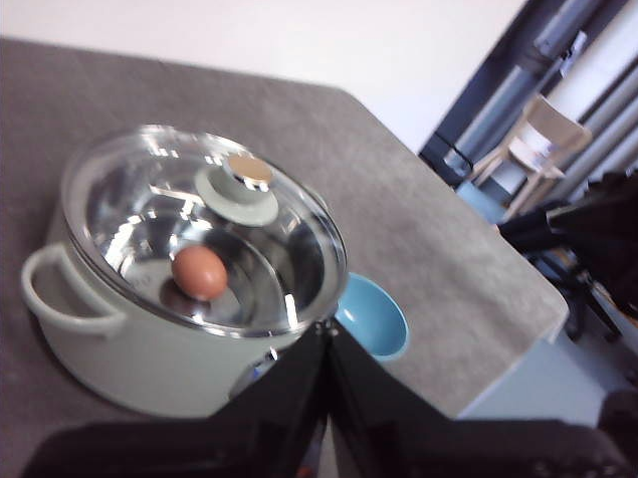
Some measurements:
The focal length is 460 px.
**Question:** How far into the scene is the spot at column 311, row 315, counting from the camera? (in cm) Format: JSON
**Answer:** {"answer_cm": 36.6}

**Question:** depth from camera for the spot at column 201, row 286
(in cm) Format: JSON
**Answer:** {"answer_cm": 40.5}

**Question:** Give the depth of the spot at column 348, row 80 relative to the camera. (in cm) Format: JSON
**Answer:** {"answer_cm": 122.5}

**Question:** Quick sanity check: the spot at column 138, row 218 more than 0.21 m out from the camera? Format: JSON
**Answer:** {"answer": true}

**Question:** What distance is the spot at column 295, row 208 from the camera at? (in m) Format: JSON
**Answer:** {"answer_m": 0.479}

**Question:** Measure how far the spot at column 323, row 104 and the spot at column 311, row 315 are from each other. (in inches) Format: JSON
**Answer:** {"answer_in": 31.8}

